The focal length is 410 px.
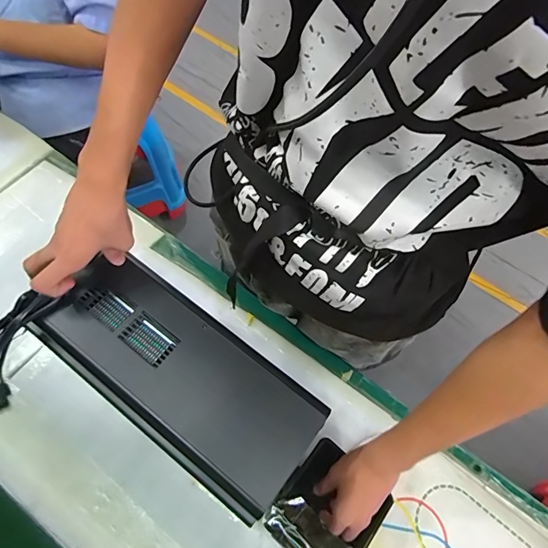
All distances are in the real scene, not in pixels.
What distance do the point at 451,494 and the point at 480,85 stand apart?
23.30 inches

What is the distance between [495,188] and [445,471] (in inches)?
19.57

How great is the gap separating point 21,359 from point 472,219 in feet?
2.10

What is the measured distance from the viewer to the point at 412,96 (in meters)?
0.21

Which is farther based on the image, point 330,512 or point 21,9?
point 21,9

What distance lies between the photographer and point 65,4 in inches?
31.69

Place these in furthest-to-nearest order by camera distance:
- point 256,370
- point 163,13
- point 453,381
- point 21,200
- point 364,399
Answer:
point 21,200, point 364,399, point 256,370, point 453,381, point 163,13

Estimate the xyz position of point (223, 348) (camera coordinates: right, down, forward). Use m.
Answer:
(-0.057, 0.085, 0.468)

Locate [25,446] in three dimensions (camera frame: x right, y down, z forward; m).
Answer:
(-0.348, 0.242, 0.577)

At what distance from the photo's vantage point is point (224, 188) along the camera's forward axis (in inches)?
18.31

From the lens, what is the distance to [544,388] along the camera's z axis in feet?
1.03

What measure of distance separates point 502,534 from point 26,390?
71.4 cm

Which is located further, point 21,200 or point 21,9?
point 21,9

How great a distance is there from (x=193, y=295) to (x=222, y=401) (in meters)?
0.29

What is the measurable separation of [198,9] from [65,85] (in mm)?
742

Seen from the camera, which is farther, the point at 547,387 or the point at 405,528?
the point at 405,528

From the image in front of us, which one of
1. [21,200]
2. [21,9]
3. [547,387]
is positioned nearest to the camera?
[547,387]

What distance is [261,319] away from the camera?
0.72m

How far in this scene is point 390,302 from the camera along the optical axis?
390 millimetres

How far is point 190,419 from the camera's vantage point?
1.427 feet

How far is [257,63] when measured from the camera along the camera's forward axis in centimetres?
27.5

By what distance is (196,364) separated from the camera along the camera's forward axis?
45.8cm

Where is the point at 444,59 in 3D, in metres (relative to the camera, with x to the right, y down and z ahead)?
(0.078, -0.098, 0.188)
